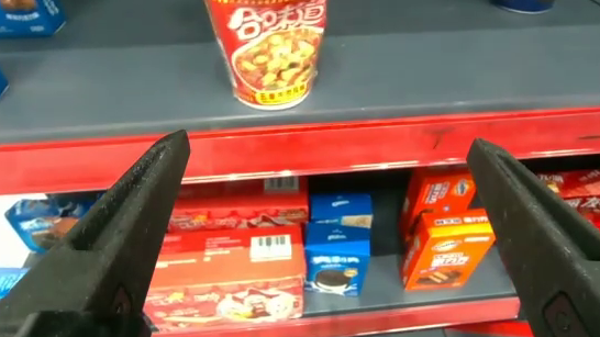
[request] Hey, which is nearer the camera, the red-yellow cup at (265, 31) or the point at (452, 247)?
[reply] red-yellow cup at (265, 31)
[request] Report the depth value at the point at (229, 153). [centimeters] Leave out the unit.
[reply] 27.1
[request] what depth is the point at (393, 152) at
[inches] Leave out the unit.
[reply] 11.2
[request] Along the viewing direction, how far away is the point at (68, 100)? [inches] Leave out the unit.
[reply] 11.4
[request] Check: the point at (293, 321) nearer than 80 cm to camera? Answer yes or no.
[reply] yes
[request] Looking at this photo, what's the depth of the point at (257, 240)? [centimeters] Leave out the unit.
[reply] 49.2
